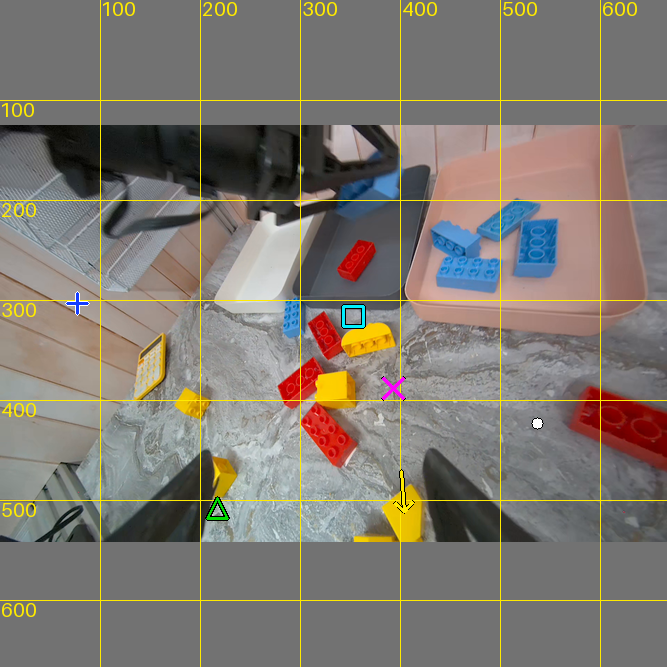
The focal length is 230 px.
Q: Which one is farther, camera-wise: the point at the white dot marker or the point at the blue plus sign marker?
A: the point at the blue plus sign marker
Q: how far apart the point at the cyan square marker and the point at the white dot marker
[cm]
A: 22.6 centimetres
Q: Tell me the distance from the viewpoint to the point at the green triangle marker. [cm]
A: 29.6 centimetres
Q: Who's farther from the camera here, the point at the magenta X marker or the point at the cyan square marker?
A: the point at the cyan square marker
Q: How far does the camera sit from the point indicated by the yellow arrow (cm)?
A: 18.8 centimetres
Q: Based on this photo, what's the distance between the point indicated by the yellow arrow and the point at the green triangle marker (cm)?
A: 23.7 centimetres
